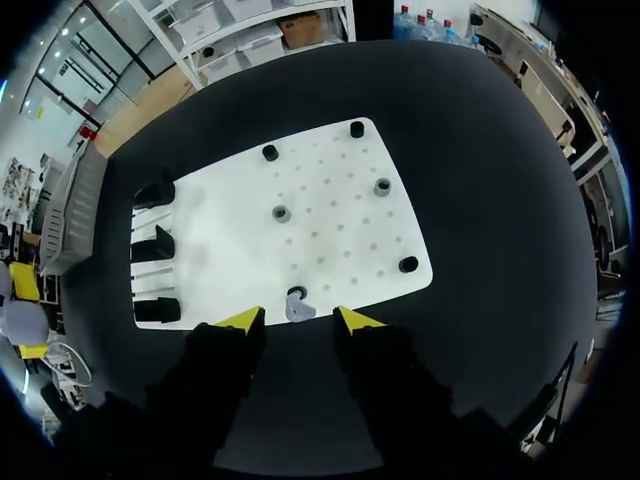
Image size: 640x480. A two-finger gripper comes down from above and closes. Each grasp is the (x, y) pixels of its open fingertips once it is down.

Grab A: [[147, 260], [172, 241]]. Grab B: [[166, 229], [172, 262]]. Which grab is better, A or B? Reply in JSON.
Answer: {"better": "B", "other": "too_narrow"}

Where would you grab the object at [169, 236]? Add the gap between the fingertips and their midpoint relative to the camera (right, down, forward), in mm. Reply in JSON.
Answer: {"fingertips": [[144, 236], [173, 268]], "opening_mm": 65, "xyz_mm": [-150, 18, 173]}

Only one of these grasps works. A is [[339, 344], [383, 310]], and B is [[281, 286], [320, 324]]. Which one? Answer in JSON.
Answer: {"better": "B", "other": "misses"}

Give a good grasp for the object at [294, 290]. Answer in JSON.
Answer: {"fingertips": [[282, 319], [322, 285]]}

